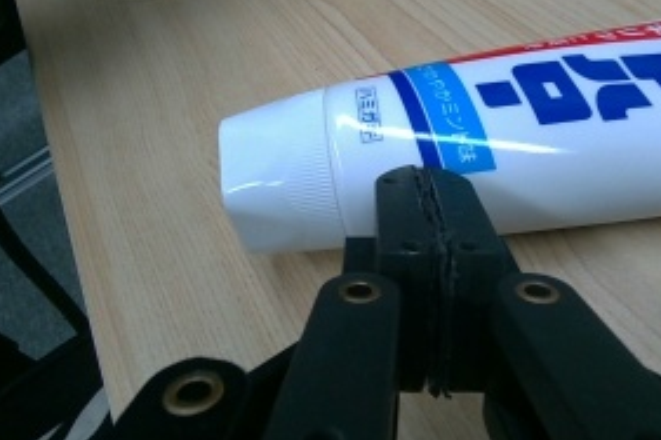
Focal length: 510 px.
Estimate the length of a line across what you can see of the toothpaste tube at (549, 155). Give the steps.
True size ≈ 4.3 cm
Edges: (537, 42), (557, 227)
Apparent size = √((557 - 537)² + (227 - 42)²) = 186 px
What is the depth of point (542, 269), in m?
0.12
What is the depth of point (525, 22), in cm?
16.4
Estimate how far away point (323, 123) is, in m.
0.11
